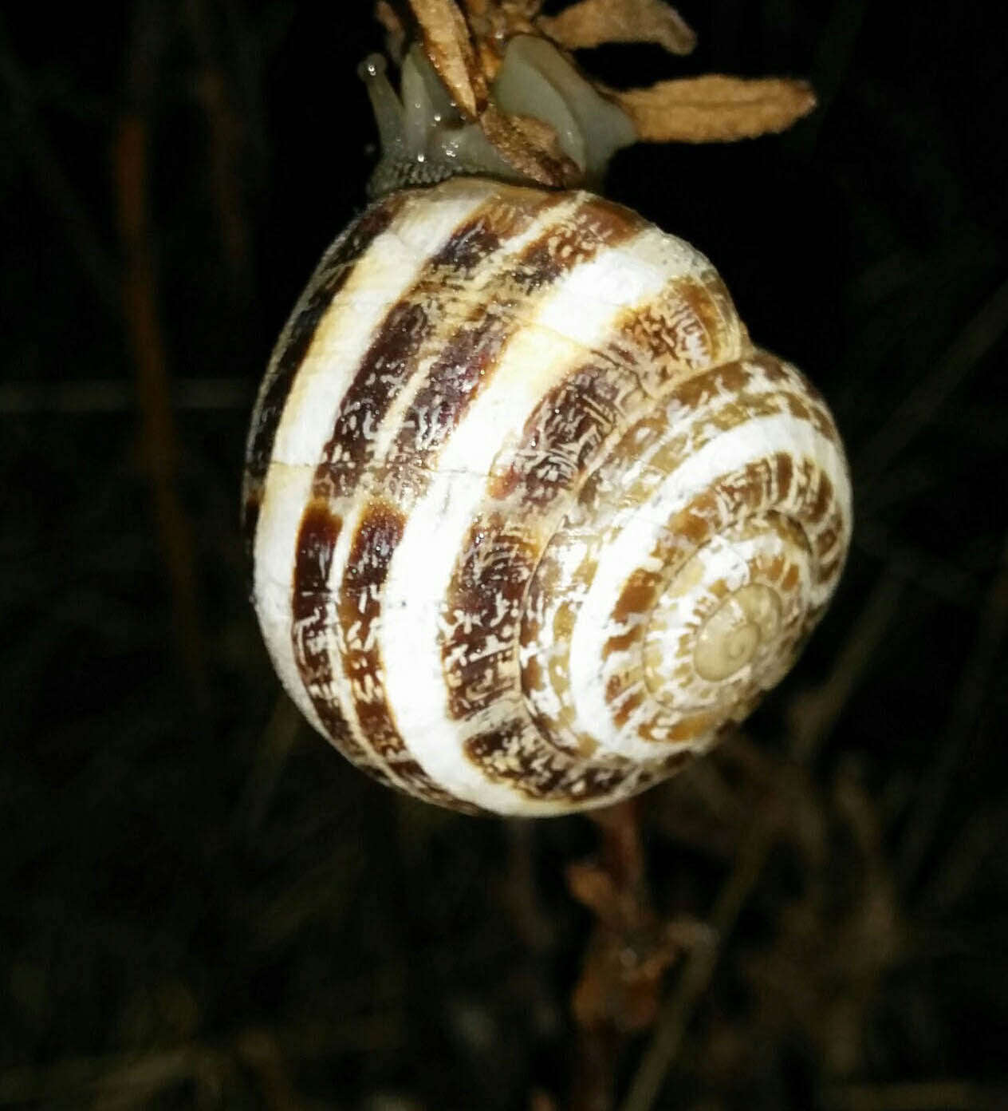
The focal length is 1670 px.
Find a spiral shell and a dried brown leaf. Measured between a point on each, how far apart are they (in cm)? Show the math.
Spiral shell: at (533, 502), depth ≈ 6.8 cm
Dried brown leaf: at (715, 107), depth ≈ 7.5 cm
Offset in the image plane ≈ 2.0 cm
Depth offset = 7.5 − 6.8 = 0.7 cm
Straight-line distance = √(offset in the image plane² + depth offset²) = √(2.0² + 0.7²) = 2.1 cm
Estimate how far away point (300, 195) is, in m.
0.09
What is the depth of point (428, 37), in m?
0.07
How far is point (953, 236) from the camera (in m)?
0.10
